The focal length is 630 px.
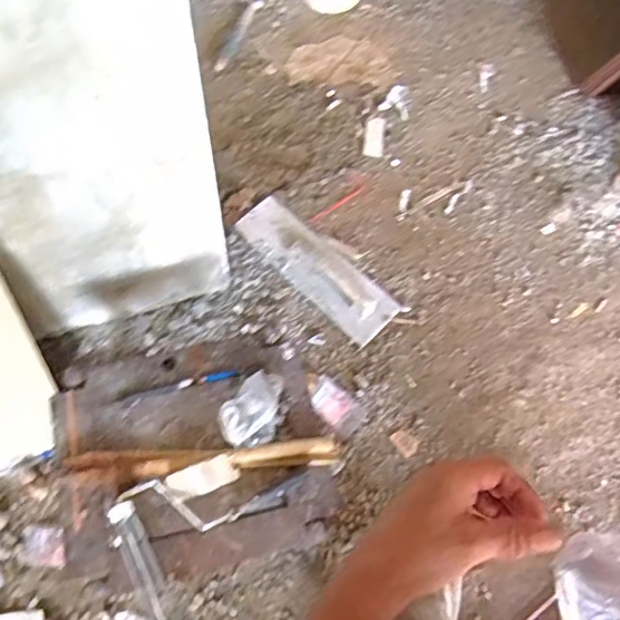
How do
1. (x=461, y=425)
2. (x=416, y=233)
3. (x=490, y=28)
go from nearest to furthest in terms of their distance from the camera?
(x=461, y=425), (x=416, y=233), (x=490, y=28)

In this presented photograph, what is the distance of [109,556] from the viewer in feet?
3.340

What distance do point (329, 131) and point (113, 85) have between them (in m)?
0.958

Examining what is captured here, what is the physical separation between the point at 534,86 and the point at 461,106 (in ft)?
0.753

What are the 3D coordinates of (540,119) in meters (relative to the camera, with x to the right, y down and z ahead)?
(0.656, -0.541, 1.812)

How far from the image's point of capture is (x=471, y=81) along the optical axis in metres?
1.824

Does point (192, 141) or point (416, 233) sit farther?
point (416, 233)

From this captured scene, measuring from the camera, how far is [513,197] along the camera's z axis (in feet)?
5.607

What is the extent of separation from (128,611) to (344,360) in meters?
0.725

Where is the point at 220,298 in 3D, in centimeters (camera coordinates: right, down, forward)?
(-22.3, -2.9, 157.1)

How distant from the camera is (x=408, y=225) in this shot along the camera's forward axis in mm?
1680

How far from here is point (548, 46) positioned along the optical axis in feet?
5.955

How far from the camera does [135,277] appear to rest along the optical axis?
1.360m

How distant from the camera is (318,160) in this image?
1.718 m

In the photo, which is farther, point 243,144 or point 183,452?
point 243,144

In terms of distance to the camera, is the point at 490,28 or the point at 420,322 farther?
the point at 490,28

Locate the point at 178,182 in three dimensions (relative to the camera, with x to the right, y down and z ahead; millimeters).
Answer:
(-226, -220, 1096)

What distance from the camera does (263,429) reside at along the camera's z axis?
1.117 m

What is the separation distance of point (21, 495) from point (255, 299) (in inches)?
27.13

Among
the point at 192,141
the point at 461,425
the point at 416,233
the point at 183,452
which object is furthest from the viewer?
the point at 416,233

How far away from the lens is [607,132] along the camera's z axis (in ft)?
5.756

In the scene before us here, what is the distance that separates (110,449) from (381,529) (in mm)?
795

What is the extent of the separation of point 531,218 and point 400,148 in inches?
15.60
